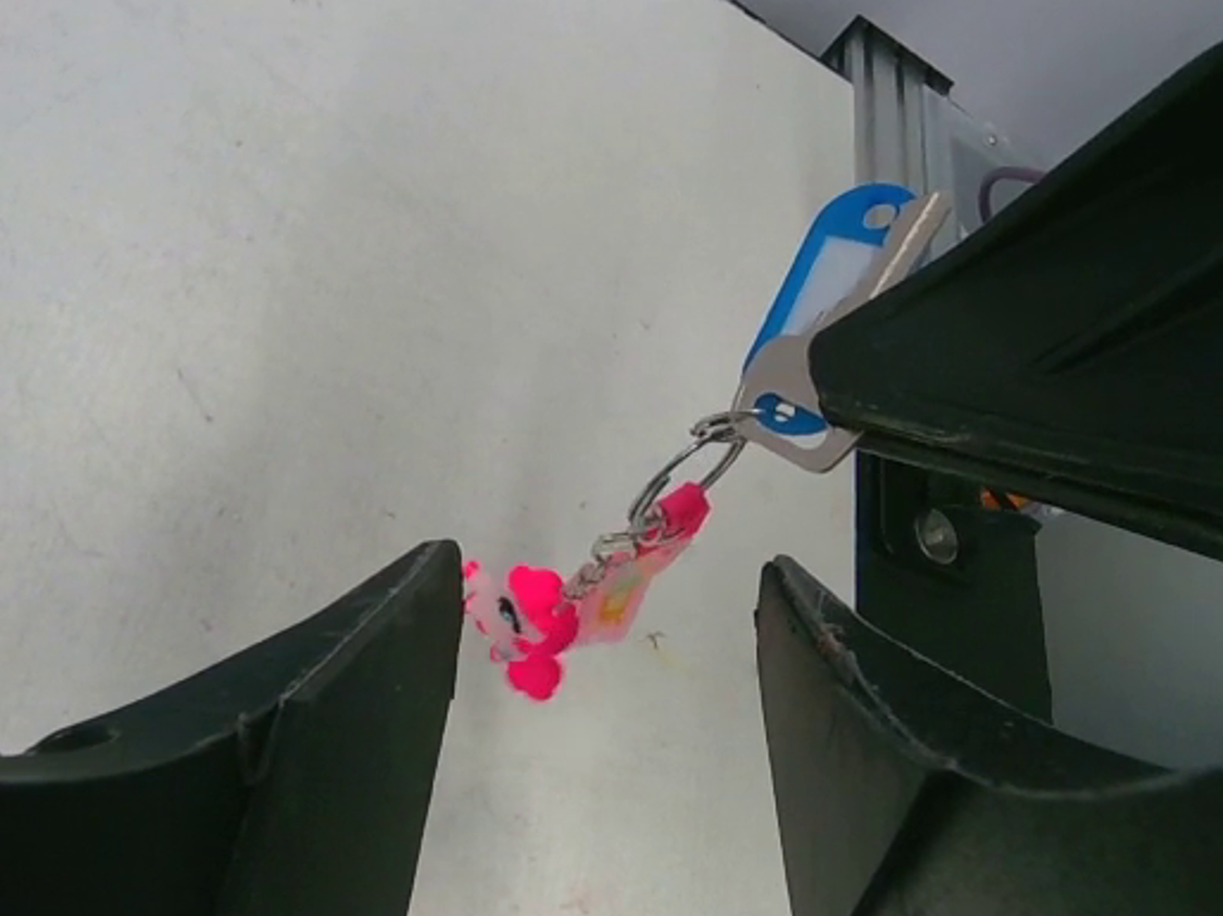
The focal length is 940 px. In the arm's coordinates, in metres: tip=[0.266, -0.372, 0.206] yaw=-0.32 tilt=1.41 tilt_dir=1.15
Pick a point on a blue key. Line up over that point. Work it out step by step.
Blue key: at (829, 281)
Spot straight below the gripper: (327, 761)
Gap right in the image ≈ 0.035 m
Gap up in the image ≈ 0.059 m
Image right, in the arm's axes = (cos(yaw), sin(yaw)) = (cos(-0.32), sin(-0.32)) = (0.949, -0.315)
Image up, in the arm's axes = (-sin(yaw), cos(yaw)) = (0.315, 0.949)
Move = gap right × image right + gap up × image up = 0.035 × (0.949, -0.315) + 0.059 × (0.315, 0.949) = (0.052, 0.045) m
Target = tip + move = (0.266, -0.372) + (0.052, 0.045) = (0.318, -0.327) m
Length of the move = √(0.052² + 0.045²) = 0.069 m
Lined up before moving (within 0.02 m)? 0.069 ≥ 0.02, so no
